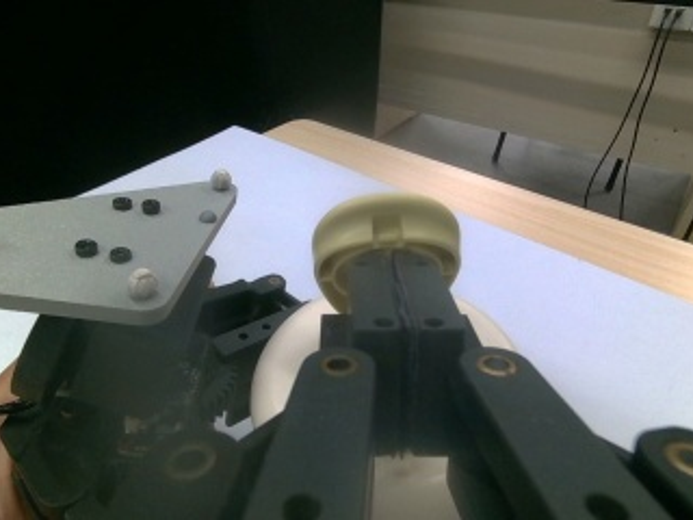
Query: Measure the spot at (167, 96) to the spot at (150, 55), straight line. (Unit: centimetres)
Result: 7.0 cm.
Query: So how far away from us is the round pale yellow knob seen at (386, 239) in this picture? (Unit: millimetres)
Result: 111 mm.
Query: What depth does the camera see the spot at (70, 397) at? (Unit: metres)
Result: 0.122 m.
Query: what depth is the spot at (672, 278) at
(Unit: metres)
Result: 0.348 m.
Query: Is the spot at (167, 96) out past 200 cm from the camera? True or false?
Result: False.
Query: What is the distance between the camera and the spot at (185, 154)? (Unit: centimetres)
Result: 49.2 cm.
